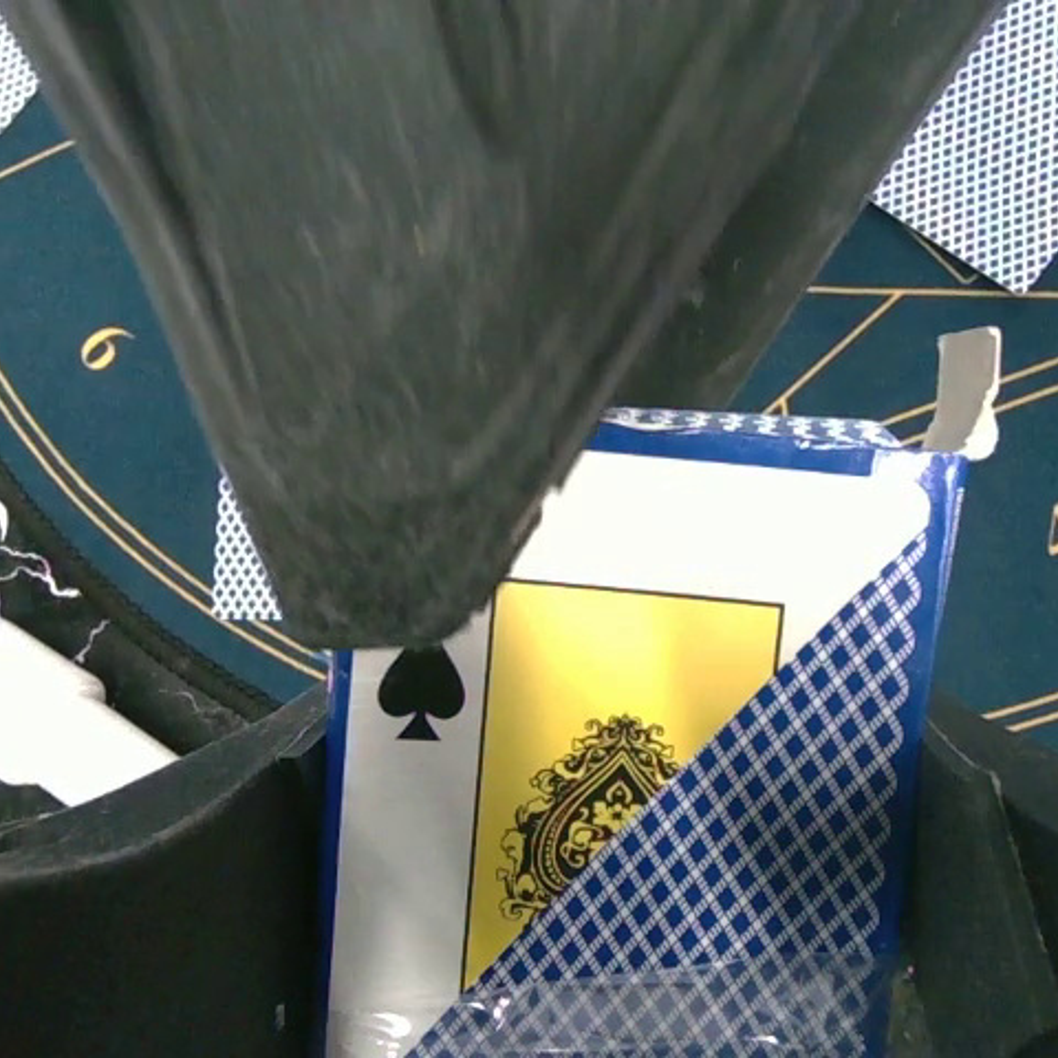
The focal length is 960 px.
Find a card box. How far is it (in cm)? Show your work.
Position in the image: (618, 799)
Opposite edges: (331, 725), (915, 751)
Apparent size = sqrt((915 - 331)^2 + (751 - 725)^2) = 585 px
Real size ≈ 6.2 cm
Depth = focal length * real size / apparent size = 960 * 6.2 / 585 = 10.2 cm
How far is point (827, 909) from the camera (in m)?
0.102
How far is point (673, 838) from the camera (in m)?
0.102
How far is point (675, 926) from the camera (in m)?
0.102
